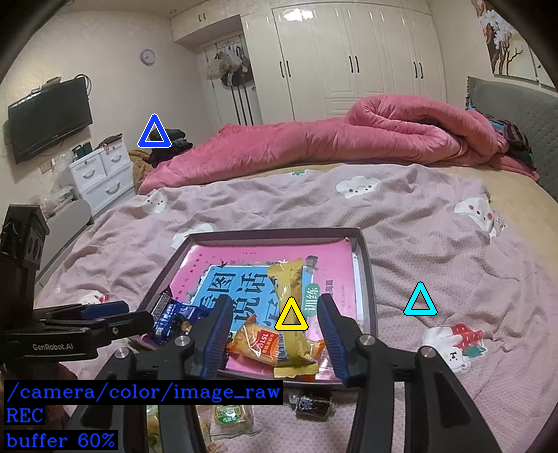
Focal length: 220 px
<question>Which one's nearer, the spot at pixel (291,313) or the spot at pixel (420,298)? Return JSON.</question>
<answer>{"estimate": "spot at pixel (291,313)"}</answer>
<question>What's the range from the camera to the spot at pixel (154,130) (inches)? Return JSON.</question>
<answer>{"estimate_in": 71.3}</answer>
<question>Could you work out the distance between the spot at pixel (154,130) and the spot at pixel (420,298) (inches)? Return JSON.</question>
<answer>{"estimate_in": 100.2}</answer>
